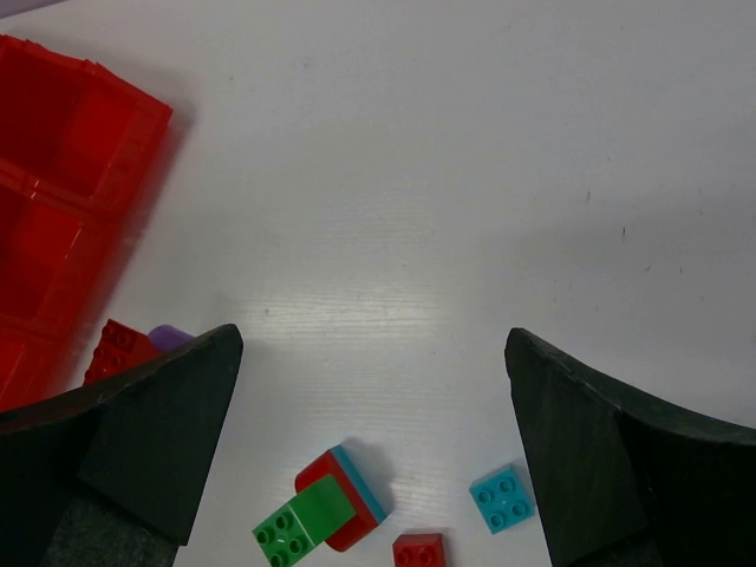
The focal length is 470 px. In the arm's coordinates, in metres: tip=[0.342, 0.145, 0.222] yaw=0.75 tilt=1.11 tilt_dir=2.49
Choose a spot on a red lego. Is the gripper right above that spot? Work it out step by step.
Red lego: at (416, 549)
Spot straight below the gripper: (474, 362)
Error right in the image ≈ -0.042 m
Error up in the image ≈ -0.127 m
Image right, in the arm's axes = (cos(yaw), sin(yaw)) = (cos(0.75), sin(0.75)) = (0.732, 0.682)
Image up, in the arm's axes = (-sin(yaw), cos(yaw)) = (-0.682, 0.732)
Move = error right × image right + error up × image up = -0.042 × (0.732, 0.682) + (-0.127) × (-0.682, 0.732) = (0.056, -0.122) m
New position = tip + move = (0.342, 0.145) + (0.056, -0.122) = (0.398, 0.023) m
Length of the move = √(0.056² + (-0.122)²) = 0.134 m
Lined up (within 0.02 m)? 0.134 ≥ 0.02, so no
